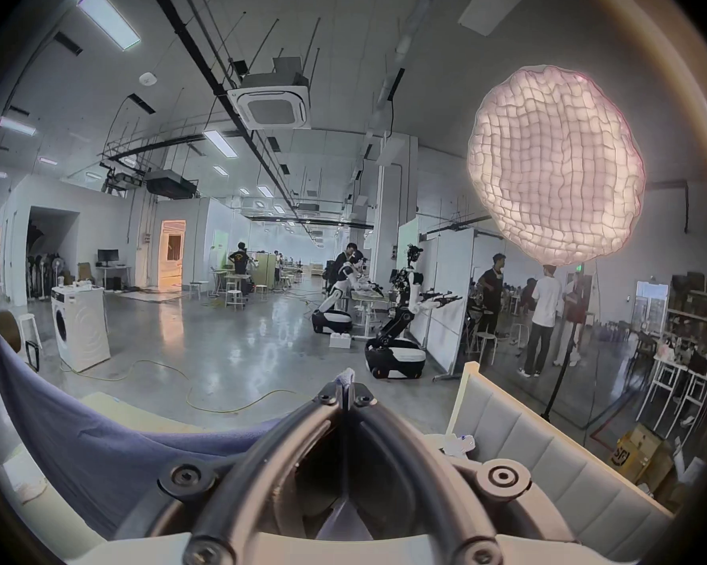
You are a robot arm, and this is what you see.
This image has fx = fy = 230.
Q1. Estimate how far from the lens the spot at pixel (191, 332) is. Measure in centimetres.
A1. ~296 centimetres

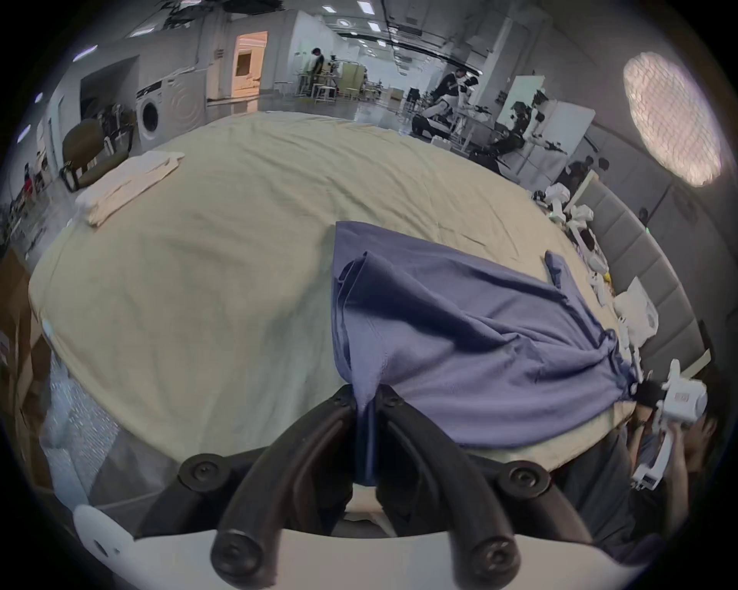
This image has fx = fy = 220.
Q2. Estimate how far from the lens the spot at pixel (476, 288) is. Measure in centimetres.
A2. ~27 centimetres

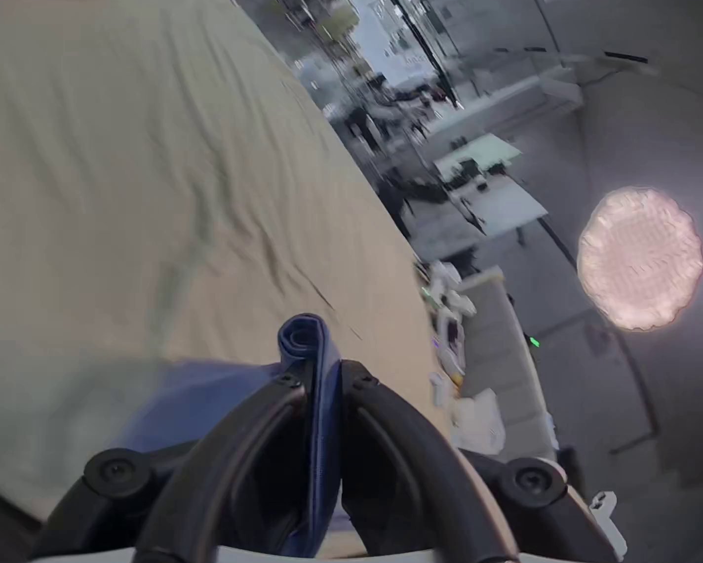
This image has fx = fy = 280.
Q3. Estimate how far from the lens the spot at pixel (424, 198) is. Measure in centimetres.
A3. ~284 centimetres

